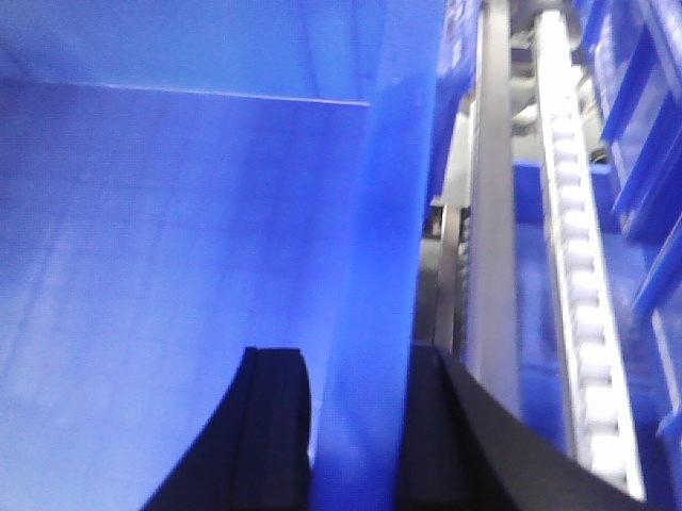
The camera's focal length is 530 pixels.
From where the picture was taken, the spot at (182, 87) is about 13.5 in away.
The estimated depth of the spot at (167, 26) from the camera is 12.2 in.
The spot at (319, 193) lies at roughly 12.5 in from the camera.
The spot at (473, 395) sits 3.6 in from the camera.
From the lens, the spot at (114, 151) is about 12.8 in away.
